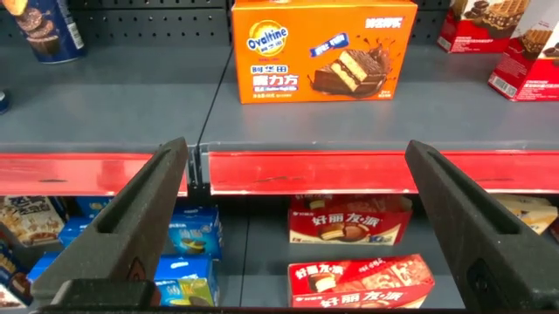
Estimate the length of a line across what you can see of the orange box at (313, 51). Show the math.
Actual size ≈ 18.8 cm
Edges: (235, 51), (404, 51)
Apparent size = 404 - 235 = 169 px
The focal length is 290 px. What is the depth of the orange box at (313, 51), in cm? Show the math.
Distance from the camera = focal length · actual size / apparent size = 290 · 18.8 / 169 = 32.3 cm
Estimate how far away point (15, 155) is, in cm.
26.4
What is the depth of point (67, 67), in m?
0.416
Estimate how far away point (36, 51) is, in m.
0.411
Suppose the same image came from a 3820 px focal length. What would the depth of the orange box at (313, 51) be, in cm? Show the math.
Distance from the camera = focal length · actual size / apparent size = 3820 · 18.8 / 169 = 424.9 cm
